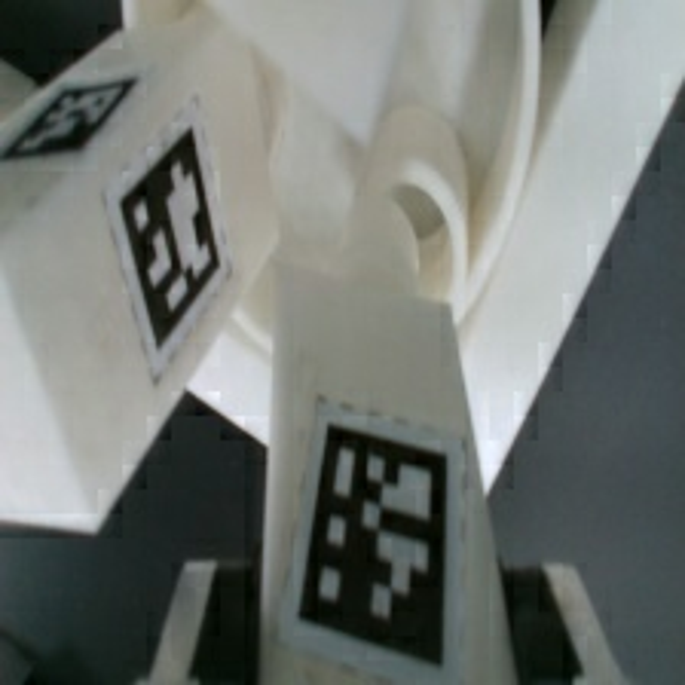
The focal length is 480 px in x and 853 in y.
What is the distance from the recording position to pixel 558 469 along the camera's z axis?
17.6cm

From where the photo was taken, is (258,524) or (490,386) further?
(258,524)

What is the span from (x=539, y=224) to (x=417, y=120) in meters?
0.038

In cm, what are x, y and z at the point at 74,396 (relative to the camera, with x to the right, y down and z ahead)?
(-4.9, 0.6, 8.8)

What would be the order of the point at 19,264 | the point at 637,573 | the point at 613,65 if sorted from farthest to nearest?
the point at 637,573
the point at 613,65
the point at 19,264

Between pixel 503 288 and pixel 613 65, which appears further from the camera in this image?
pixel 503 288

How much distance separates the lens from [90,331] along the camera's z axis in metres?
0.090

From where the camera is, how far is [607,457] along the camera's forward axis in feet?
0.557

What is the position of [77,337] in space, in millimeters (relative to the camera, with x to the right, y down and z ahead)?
(-49, 0, 88)

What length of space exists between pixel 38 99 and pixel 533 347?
0.125 meters

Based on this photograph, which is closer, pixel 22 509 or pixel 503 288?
pixel 22 509

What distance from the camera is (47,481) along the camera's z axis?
91 mm

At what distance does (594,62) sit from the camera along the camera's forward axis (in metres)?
0.102

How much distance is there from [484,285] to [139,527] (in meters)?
0.196

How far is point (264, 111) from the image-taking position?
141 mm

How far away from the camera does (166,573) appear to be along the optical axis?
0.836 feet

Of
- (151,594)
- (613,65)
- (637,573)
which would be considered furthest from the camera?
(151,594)

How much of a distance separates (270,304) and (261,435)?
0.026 meters

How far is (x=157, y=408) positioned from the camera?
0.338 ft

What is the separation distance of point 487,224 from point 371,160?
0.117 feet

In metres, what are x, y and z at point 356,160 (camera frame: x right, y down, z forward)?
(0.003, -0.030, 0.147)

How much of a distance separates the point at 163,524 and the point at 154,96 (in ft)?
0.557

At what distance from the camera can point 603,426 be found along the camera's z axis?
16.6cm
